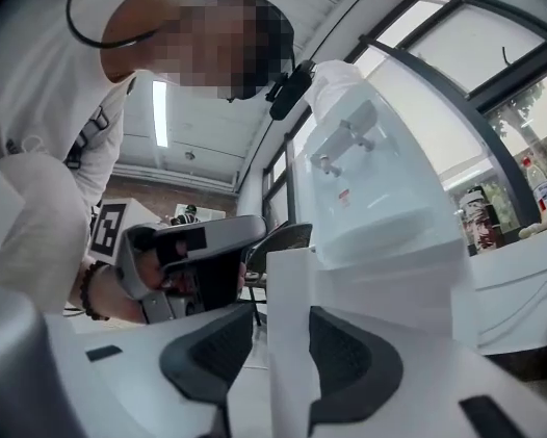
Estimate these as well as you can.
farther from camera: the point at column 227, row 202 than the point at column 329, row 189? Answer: Yes
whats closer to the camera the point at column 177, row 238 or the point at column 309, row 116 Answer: The point at column 177, row 238
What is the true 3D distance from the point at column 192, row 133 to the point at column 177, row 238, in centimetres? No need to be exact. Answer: 322 centimetres
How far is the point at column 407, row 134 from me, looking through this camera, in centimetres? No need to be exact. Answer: 21 centimetres
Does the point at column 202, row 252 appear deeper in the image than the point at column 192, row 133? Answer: No
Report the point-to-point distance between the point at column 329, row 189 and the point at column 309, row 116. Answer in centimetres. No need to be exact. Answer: 208 centimetres
